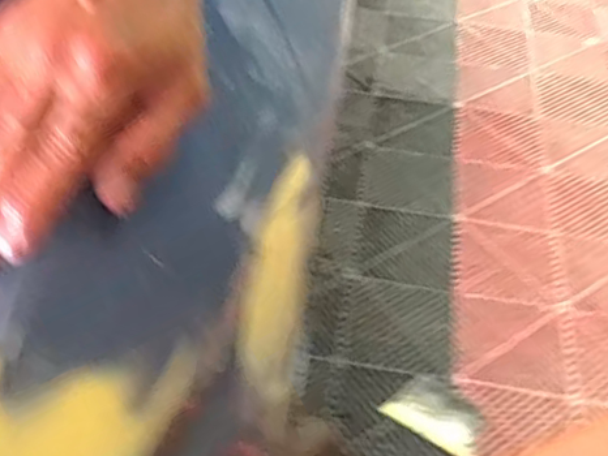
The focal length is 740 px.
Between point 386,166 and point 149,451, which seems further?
point 386,166

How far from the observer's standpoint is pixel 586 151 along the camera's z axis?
1.769 metres

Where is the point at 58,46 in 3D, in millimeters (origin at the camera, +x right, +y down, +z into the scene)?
(-108, -80, 328)

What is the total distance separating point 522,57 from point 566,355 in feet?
3.258

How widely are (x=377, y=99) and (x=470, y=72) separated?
0.316m

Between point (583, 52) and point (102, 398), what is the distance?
204.5 centimetres

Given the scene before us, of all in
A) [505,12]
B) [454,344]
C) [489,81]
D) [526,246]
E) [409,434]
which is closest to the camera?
[409,434]

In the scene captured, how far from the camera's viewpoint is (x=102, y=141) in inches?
13.35

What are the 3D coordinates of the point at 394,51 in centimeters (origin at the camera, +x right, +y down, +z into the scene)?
(24.1, -47.0, 199.3)

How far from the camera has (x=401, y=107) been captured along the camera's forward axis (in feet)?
5.953

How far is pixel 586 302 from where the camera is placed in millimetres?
1425

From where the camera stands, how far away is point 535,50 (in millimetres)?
2085

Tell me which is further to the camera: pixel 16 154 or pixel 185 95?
pixel 185 95

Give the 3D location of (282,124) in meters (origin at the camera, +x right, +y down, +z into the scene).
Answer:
(-0.014, -0.069, 0.495)

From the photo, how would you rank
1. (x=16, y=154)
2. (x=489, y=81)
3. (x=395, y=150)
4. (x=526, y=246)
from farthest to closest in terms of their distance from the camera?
1. (x=489, y=81)
2. (x=395, y=150)
3. (x=526, y=246)
4. (x=16, y=154)

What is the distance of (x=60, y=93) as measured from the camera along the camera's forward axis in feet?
1.075

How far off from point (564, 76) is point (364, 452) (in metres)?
1.294

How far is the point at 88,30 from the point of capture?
32.9 centimetres

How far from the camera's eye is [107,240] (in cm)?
35.9

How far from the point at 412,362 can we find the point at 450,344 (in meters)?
0.088

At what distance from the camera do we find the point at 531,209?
1604 mm

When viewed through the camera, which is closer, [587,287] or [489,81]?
[587,287]

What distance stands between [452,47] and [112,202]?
184.2 centimetres
